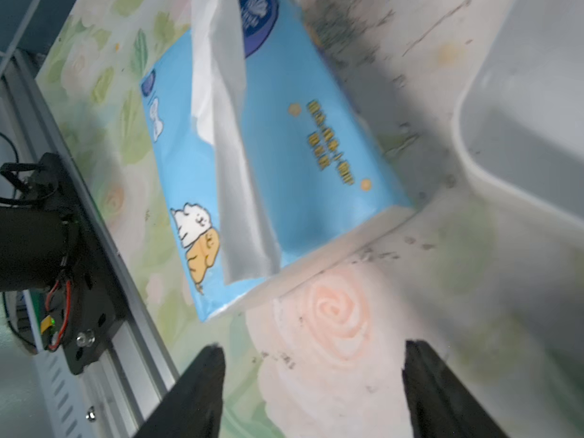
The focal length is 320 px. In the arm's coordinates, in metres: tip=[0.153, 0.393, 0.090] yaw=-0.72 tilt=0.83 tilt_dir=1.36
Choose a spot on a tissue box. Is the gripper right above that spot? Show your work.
Tissue box: at (335, 199)
Spot straight below the gripper: (379, 314)
Offset right in the picture ≈ 0.000 m
Offset up in the picture ≈ 0.048 m
Picture right, in the arm's axes = (cos(yaw), sin(yaw)) = (cos(-0.72), sin(-0.72)) = (0.752, -0.659)
Picture up, in the arm's axes = (-sin(yaw), cos(yaw)) = (0.659, 0.752)
Move = offset right × picture right + offset up × picture up = 0.000 × (0.752, -0.659) + 0.048 × (0.659, 0.752) = (0.032, 0.036) m
Target = tip + move = (0.153, 0.393) + (0.032, 0.036) = (0.185, 0.429) m
Length of the move = √(0.032² + 0.036²) = 0.048 m
Lined up (within 0.02 m)? 0.048 ≥ 0.02, so no
